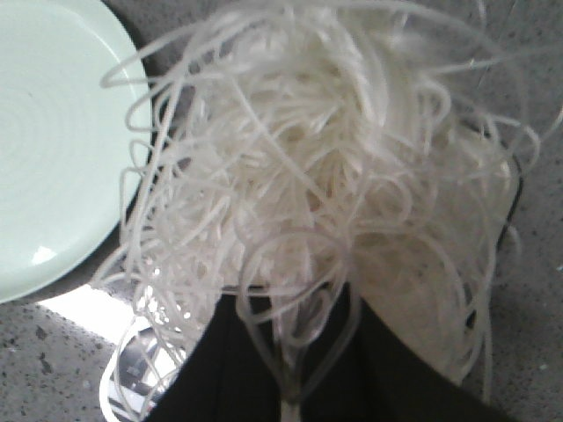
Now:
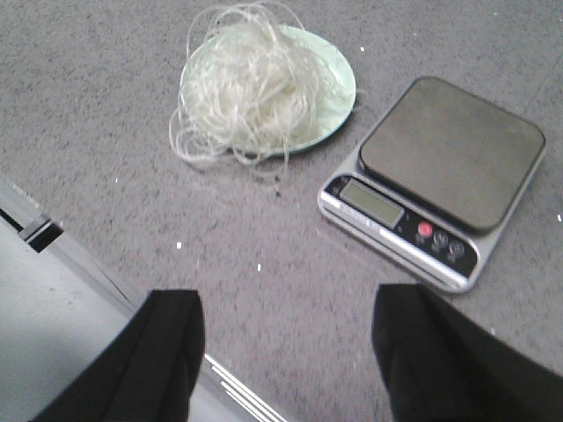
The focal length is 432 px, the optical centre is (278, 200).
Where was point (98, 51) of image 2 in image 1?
out of view
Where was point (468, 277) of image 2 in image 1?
out of view
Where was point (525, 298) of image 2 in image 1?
out of view
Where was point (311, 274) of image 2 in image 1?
out of view
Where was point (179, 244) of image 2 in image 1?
out of view
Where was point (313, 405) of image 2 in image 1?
out of view
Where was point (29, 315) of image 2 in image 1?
out of view
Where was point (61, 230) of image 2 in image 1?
out of view
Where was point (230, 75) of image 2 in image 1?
out of view
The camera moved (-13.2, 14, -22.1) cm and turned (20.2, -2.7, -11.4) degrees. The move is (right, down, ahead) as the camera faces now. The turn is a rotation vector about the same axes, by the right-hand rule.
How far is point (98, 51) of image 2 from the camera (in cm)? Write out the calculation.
Match in image 1: out of view, so can't triangulate
Estimated depth ≈ 50.2 cm
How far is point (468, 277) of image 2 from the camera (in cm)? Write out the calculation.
Match in image 1: out of view, so can't triangulate
Estimated depth ≈ 35.1 cm
